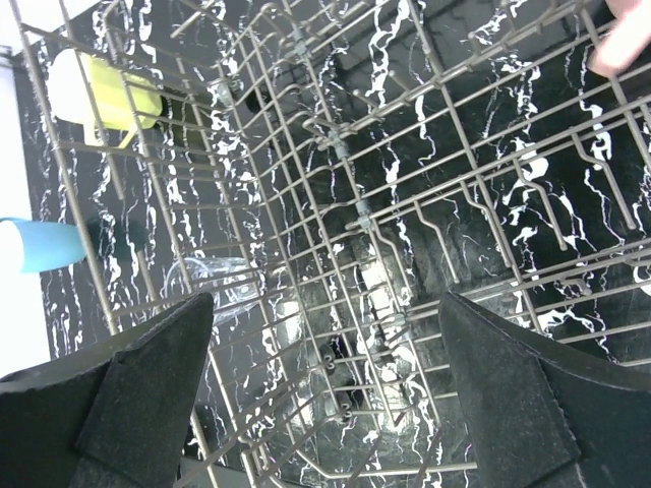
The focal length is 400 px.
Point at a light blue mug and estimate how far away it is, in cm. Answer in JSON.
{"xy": [35, 246], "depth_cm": 58.4}
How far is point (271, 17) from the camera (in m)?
0.457
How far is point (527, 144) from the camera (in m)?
0.344
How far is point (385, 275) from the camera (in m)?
0.412
